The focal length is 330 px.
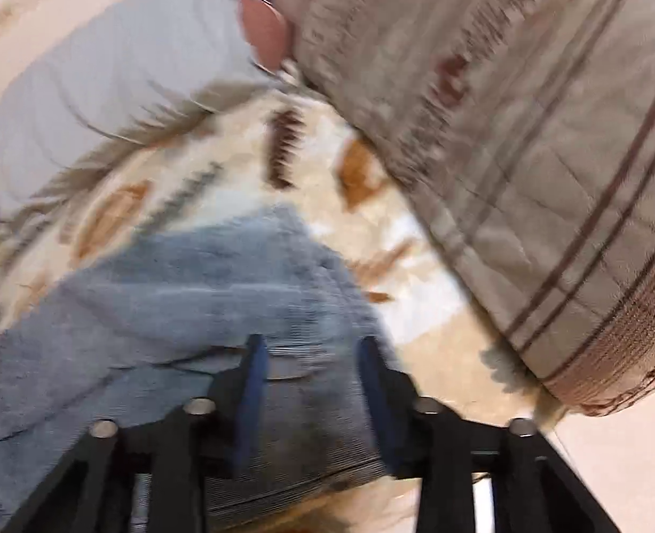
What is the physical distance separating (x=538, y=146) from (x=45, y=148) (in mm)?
717

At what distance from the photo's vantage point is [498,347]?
19.4 cm

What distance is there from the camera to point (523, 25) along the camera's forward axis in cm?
15.9

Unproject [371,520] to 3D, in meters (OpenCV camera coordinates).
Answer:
(0.030, 0.158, 0.159)

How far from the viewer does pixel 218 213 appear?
34.7 centimetres

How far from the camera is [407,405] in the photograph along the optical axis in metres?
0.082

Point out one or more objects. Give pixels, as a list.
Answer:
- pants (172, 309)

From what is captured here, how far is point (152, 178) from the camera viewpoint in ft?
1.460

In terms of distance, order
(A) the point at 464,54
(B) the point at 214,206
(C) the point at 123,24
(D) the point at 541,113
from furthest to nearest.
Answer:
1. (C) the point at 123,24
2. (B) the point at 214,206
3. (A) the point at 464,54
4. (D) the point at 541,113

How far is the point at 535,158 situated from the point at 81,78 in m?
0.700

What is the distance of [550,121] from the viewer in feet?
0.495

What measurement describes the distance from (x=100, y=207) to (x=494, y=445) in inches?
22.32

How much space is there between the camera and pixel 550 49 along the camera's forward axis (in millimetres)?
144

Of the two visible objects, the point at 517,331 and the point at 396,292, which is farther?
the point at 396,292

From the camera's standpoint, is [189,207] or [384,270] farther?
[189,207]

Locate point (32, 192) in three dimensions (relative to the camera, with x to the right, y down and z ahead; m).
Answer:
(-0.551, -0.137, 0.419)

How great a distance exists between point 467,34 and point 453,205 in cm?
15.4

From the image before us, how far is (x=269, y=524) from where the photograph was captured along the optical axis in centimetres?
16.0
